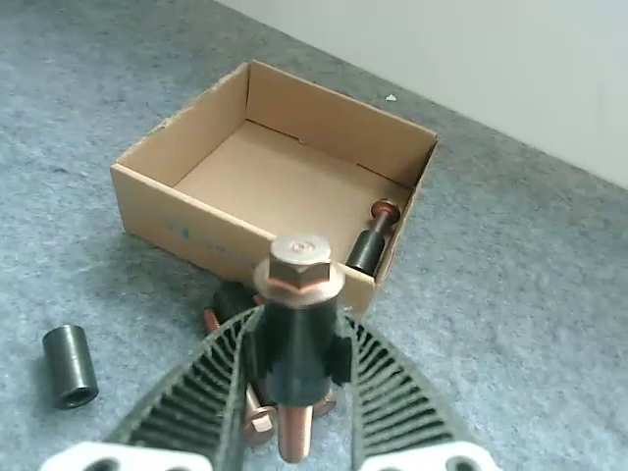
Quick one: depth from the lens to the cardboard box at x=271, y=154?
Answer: ~34.5 cm
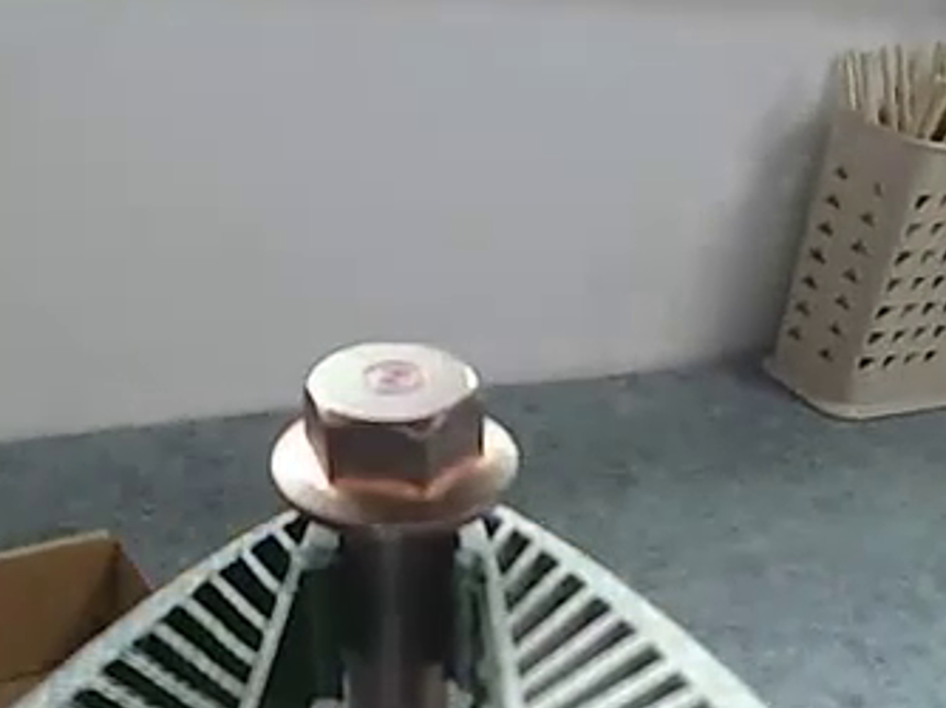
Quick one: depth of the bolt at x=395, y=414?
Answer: ~11.7 cm
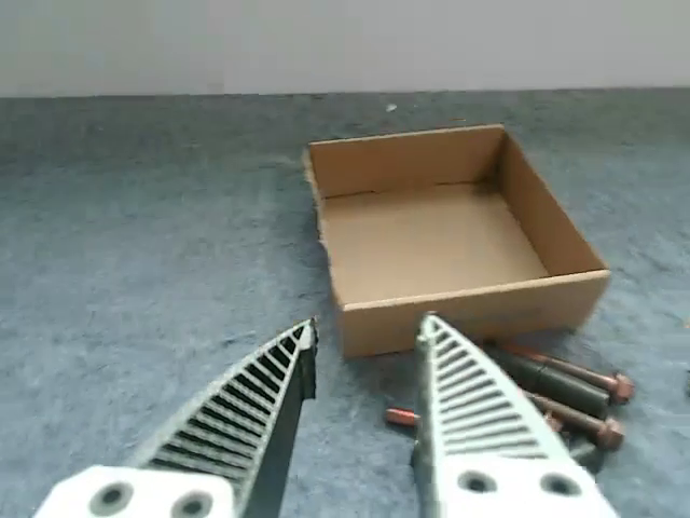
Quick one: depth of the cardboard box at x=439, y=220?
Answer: ~37.0 cm
